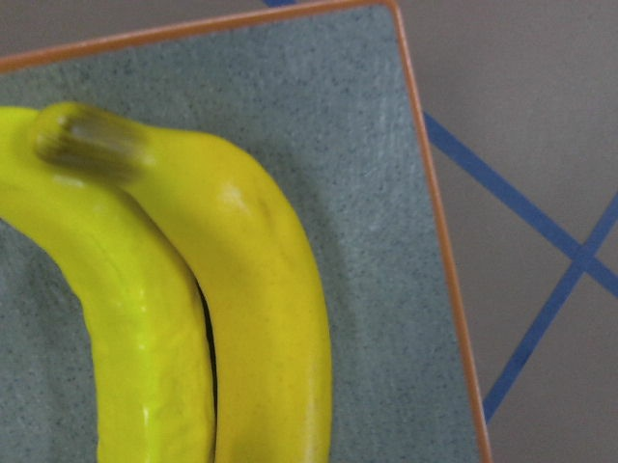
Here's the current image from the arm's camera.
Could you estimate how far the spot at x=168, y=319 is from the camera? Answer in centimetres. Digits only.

15.2

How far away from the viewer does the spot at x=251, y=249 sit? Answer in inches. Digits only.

5.8

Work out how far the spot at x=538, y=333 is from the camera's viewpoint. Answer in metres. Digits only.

0.256

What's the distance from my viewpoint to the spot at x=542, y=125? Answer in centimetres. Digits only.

24.3

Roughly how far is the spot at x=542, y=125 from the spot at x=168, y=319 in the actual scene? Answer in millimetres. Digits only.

215

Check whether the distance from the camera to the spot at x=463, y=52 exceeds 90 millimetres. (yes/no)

yes

